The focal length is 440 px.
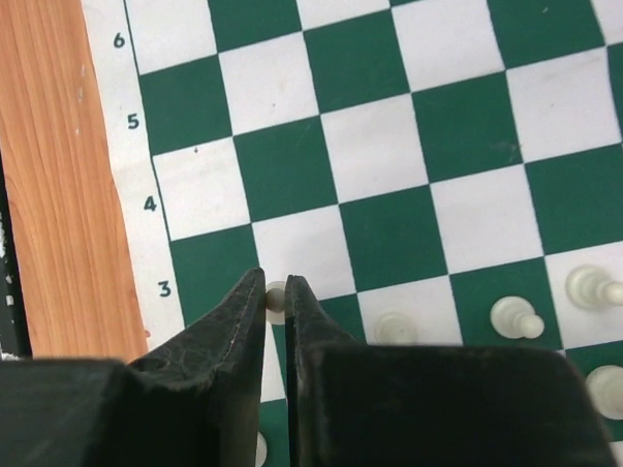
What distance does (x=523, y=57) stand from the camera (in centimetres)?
17.6

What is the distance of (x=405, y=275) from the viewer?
180 mm

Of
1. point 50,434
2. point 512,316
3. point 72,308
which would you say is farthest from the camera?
point 72,308

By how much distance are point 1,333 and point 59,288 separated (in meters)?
0.036

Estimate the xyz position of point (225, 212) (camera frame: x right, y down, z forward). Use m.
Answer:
(-0.036, -0.009, 0.186)

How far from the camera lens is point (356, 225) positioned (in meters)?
0.182

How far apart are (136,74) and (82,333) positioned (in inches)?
4.61

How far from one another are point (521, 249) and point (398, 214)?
49 millimetres

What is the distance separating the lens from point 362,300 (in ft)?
0.596

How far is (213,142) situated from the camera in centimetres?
18.6

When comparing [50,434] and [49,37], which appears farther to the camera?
[49,37]

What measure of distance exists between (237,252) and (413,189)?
0.252 ft

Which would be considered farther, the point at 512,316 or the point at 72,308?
the point at 72,308

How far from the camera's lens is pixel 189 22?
7.40 inches

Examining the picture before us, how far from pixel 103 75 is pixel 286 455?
182 millimetres

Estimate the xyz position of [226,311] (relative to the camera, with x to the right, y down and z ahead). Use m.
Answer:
(-0.020, 0.019, 0.106)

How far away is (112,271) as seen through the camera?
0.192 meters

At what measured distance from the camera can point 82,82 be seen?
0.636 ft

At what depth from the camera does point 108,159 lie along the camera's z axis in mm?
191

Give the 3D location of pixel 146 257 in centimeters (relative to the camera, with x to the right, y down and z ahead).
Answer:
(-7.2, 1.0, 18.9)

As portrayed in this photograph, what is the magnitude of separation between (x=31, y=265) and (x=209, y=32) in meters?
0.131

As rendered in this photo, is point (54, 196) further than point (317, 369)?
Yes

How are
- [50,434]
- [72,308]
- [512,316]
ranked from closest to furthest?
1. [50,434]
2. [512,316]
3. [72,308]
